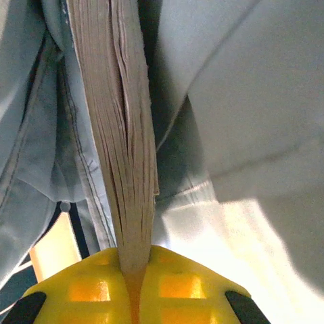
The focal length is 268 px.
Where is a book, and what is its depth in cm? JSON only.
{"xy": [120, 121], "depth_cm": 8.1}
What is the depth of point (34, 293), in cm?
6.3
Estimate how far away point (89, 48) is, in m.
0.08
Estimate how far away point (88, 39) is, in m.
0.08
